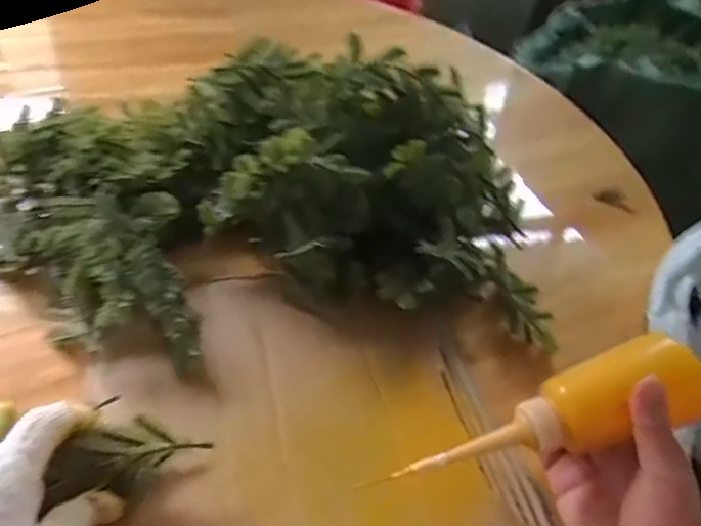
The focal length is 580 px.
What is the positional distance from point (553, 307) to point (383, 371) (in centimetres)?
18.6

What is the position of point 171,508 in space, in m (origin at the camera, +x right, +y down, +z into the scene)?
(-0.106, 0.145, 0.343)

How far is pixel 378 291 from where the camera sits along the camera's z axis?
0.442m

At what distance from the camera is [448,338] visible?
47.7cm

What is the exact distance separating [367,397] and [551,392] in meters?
0.128

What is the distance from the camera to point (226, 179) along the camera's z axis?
18.10 inches

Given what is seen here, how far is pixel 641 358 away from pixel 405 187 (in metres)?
0.215

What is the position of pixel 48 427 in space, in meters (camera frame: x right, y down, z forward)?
(-0.159, 0.086, 0.301)

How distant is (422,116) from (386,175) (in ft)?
0.226

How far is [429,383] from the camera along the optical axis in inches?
17.24

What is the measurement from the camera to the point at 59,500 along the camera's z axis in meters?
0.316

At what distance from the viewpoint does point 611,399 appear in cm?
34.0

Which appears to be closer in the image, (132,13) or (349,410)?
(349,410)

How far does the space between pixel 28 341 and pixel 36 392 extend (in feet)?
0.166

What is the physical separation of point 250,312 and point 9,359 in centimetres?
17.4

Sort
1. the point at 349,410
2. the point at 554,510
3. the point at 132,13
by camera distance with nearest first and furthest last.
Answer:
the point at 554,510
the point at 349,410
the point at 132,13

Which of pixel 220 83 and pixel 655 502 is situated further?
pixel 220 83

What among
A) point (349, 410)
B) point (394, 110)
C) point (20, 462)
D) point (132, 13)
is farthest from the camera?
point (132, 13)

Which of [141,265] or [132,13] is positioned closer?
[141,265]

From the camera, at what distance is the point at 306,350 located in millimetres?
438

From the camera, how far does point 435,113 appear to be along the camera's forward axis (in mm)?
493

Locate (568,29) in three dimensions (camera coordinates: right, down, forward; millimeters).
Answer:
(455, -489, 1243)

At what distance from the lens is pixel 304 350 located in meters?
0.438
